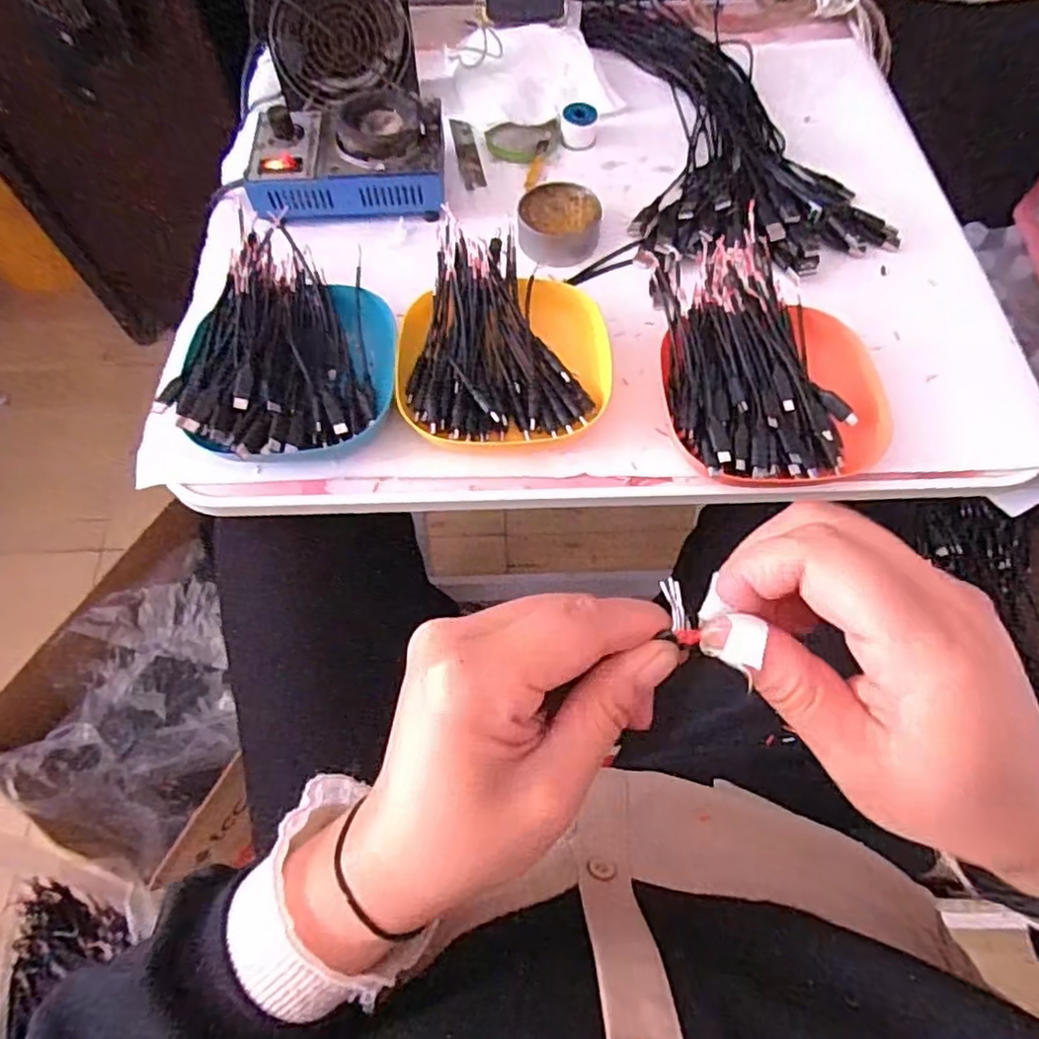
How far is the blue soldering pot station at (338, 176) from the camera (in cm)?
51.9
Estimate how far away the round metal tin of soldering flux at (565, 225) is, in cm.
51.3
